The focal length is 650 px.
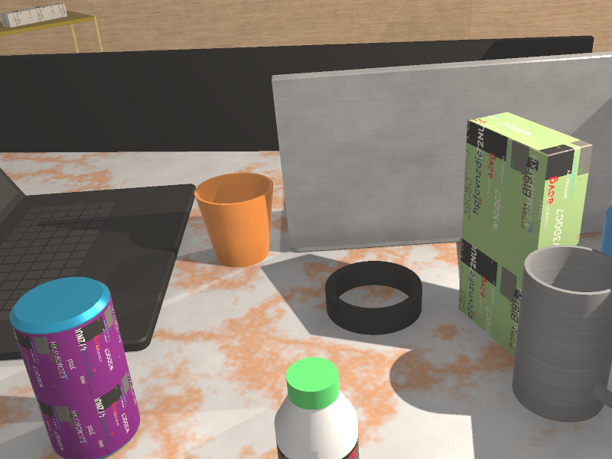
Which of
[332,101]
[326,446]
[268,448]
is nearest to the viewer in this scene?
[326,446]

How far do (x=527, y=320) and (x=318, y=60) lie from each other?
2.709ft

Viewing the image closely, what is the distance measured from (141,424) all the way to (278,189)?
0.447 metres

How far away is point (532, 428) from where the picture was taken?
473 mm

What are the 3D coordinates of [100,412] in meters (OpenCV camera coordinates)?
(-0.144, 0.128, 0.454)

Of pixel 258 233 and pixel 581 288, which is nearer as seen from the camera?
pixel 581 288

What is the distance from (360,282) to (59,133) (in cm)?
92.8

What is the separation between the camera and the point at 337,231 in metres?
0.706

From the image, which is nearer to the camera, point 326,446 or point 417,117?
point 326,446

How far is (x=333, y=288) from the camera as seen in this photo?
624mm

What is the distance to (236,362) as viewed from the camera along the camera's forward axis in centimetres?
56.3

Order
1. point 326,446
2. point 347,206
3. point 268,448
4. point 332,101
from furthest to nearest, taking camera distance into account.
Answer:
point 347,206 > point 332,101 > point 268,448 > point 326,446

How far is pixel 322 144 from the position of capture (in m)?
0.622

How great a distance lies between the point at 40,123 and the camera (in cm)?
134.1

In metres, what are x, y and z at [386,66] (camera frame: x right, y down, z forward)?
(0.146, -0.295, 1.172)

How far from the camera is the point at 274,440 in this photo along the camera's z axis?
479 mm

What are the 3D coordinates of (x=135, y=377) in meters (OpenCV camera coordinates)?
(-0.146, 0.126, 0.553)

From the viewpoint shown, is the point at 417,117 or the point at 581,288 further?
the point at 417,117

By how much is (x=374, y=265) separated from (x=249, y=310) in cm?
13.2

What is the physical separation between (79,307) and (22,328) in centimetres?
3.7

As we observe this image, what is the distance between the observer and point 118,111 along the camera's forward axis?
1.299 metres

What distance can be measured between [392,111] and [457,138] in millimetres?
74

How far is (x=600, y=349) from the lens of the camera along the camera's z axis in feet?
1.468
